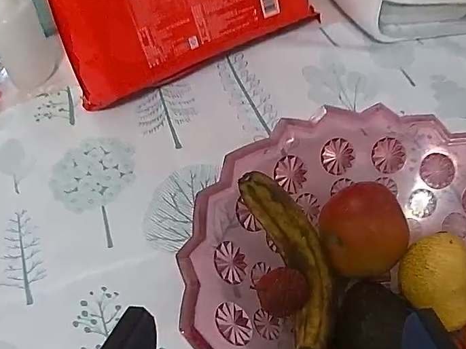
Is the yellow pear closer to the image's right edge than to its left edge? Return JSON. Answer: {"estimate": "yes"}
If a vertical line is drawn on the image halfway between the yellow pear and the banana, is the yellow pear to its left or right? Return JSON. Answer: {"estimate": "right"}
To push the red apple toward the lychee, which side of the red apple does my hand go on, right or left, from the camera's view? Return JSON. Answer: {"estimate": "right"}
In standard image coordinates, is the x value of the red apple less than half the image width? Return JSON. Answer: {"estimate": "no"}
